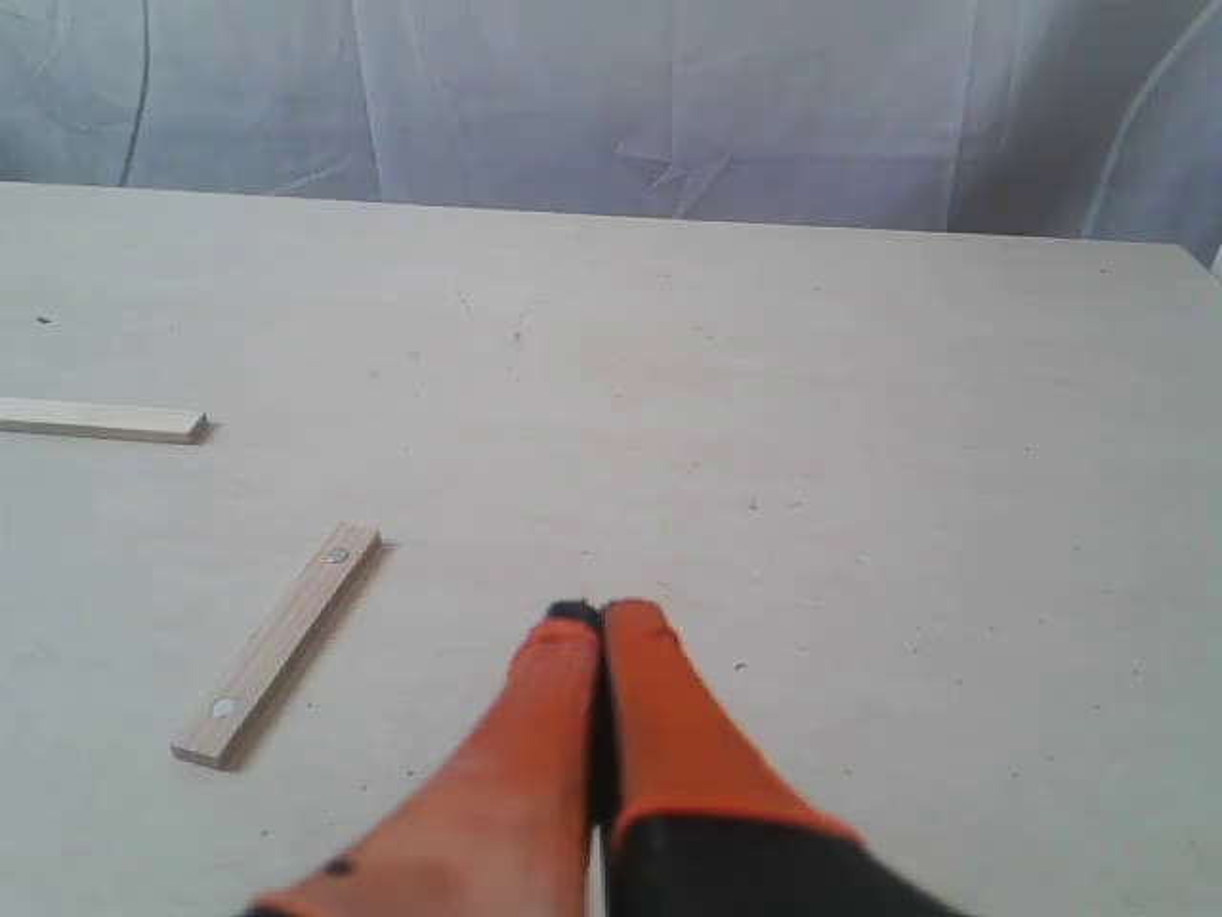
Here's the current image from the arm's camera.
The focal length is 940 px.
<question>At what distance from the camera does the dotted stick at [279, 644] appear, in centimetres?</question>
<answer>34.2 cm</answer>
